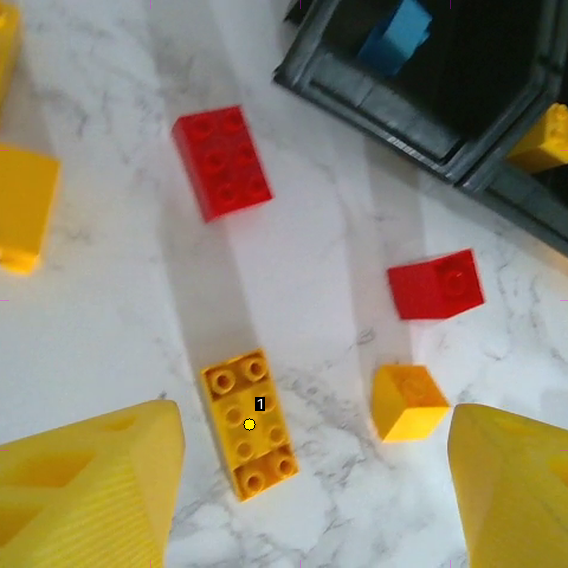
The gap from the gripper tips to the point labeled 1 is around 0.125 metres.
